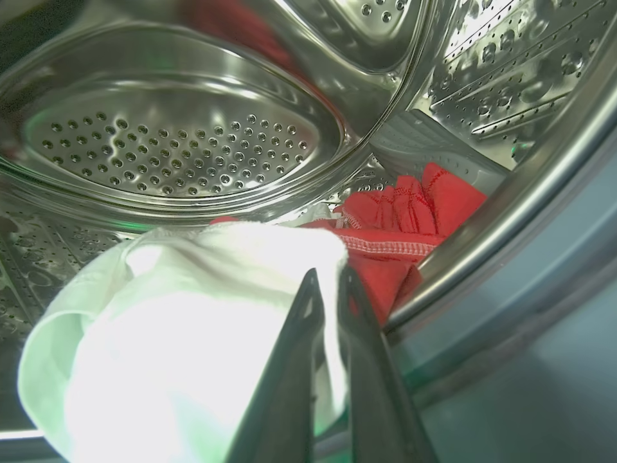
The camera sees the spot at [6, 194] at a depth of 31.0 cm.
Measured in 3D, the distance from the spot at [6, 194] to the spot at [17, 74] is 11.2 cm.
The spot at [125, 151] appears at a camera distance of 34.3 cm.
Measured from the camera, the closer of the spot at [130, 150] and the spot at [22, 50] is the spot at [22, 50].
